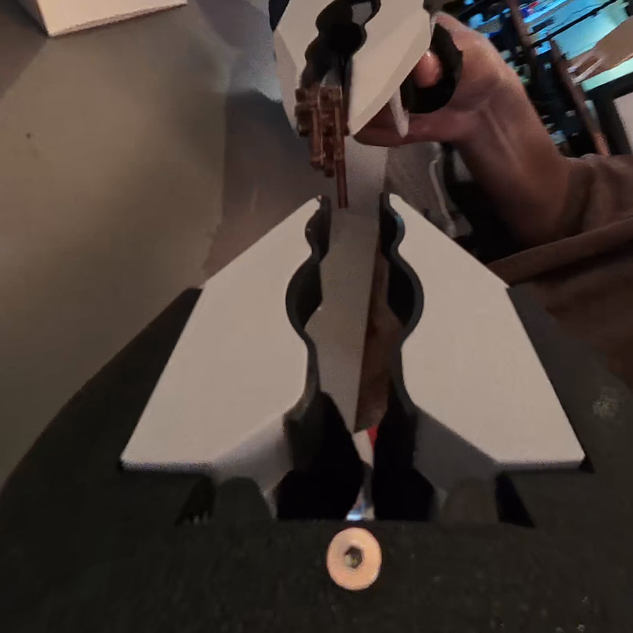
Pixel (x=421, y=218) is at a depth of 11.8 centimetres.
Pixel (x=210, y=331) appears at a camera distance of 8.9 centimetres.
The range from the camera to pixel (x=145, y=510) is 6.5 centimetres.
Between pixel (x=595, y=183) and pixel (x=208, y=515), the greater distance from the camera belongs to pixel (x=595, y=183).
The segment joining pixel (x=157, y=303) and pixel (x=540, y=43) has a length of 309.2 centimetres.
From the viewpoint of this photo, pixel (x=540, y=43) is 234.8 centimetres away.
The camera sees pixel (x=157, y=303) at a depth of 16.1 centimetres.
